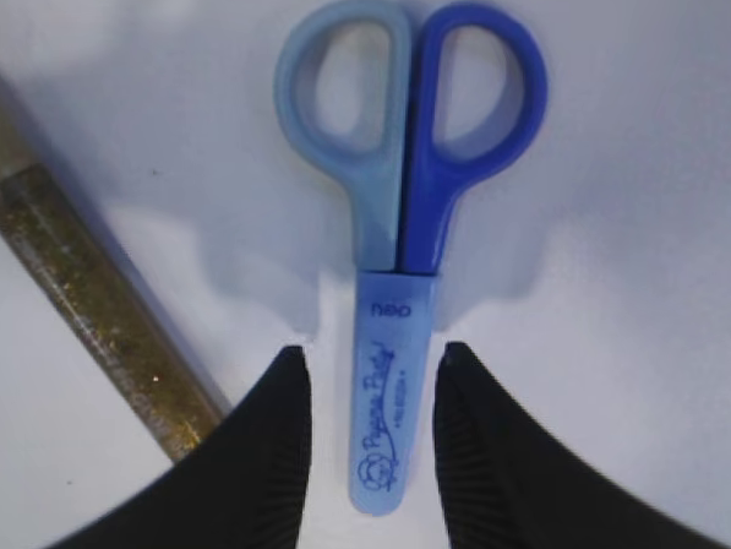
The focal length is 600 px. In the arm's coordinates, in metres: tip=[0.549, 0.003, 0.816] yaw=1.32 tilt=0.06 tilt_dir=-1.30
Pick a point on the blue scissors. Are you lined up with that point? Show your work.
Blue scissors: pixel (403, 196)
Where the gripper would land: (370, 331)
Gap right in the image: about 0.006 m
Gap up in the image: about 0.029 m
Image right, in the arm's axes = (cos(yaw), sin(yaw)) = (cos(1.32), sin(1.32)) = (0.248, 0.969)
Image up, in the arm's axes = (-sin(yaw), cos(yaw)) = (-0.969, 0.248)
Move = gap right * image right + gap up * image up = 0.006 * (0.248, 0.969) + 0.029 * (-0.969, 0.248) = (-0.027, 0.013) m
Target = tip + move = (0.549, 0.003) + (-0.027, 0.013) = (0.522, 0.016) m
Distance to move = sqrt((-0.027)^2 + 0.013^2) = 0.030 m
Lined up (within 0.02 m)? 0.030 >= 0.02, so no
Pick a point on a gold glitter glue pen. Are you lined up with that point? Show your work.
Gold glitter glue pen: pixel (97, 297)
Where the gripper would land: (370, 331)
Gap right in the image: about -0.057 m
Gap up in the image: about 0.009 m
Image right, in the arm's axes = (cos(yaw), sin(yaw)) = (cos(1.32), sin(1.32)) = (0.248, 0.969)
Image up, in the arm's axes = (-sin(yaw), cos(yaw)) = (-0.969, 0.248)
Move = gap right * image right + gap up * image up = -0.057 * (0.248, 0.969) + 0.009 * (-0.969, 0.248) = (-0.023, -0.053) m
Target = tip + move = (0.549, 0.003) + (-0.023, -0.053) = (0.526, -0.050) m
Distance to move = sqrt((-0.023)^2 + (-0.053)^2) = 0.058 m
Lined up (within 0.02 m)? 0.058 >= 0.02, so no
